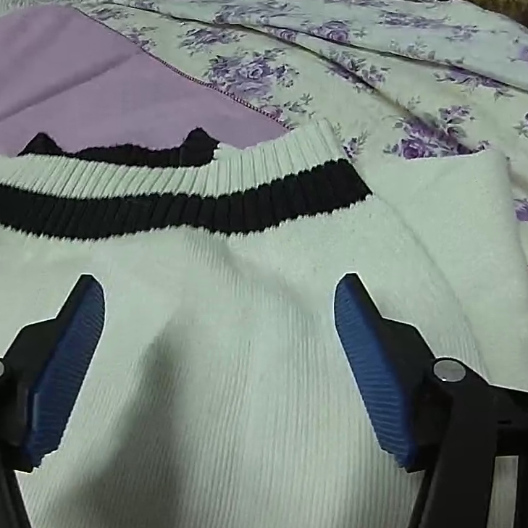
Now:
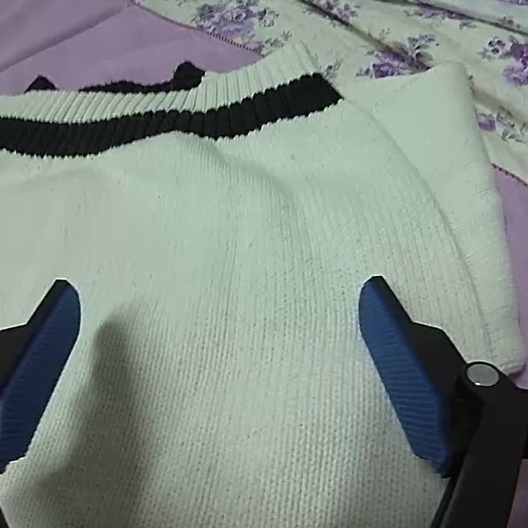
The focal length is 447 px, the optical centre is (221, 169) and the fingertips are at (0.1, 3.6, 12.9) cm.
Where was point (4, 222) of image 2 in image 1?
out of view
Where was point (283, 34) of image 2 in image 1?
[303, 97]
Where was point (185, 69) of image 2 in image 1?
[197, 137]
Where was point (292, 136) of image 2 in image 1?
[314, 239]
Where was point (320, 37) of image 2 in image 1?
[344, 105]
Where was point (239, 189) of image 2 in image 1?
[253, 308]
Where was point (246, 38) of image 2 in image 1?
[263, 99]
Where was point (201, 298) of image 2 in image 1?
[215, 439]
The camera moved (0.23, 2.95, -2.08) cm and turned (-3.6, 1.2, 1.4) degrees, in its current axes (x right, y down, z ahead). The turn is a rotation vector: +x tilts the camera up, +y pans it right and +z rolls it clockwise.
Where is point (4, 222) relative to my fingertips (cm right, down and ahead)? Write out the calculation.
Match in image 1: out of view, so can't triangulate
Depth ≈ 18.5 cm
Right of the camera ≈ -9.8 cm
Down from the camera ≈ 2.4 cm
Offset = (right, down, depth) - fingertips = (-9.8, 2.4, 18.5) - (0.1, 3.6, 12.9) = (-9.9, -1.2, 5.6) cm
Between the fingers? no
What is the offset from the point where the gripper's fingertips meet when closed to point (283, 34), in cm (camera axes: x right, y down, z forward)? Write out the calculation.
Match in image 1: (303, 97)
Lens distortion: too large to triangulate
Depth ≈ 30.4 cm
Right of the camera ≈ 4.4 cm
Down from the camera ≈ -9.6 cm
Offset = (right, down, depth) - fingertips = (4.4, -9.6, 30.4) - (0.1, 3.6, 12.9) = (4.3, -13.2, 17.5) cm
Between the fingers? no
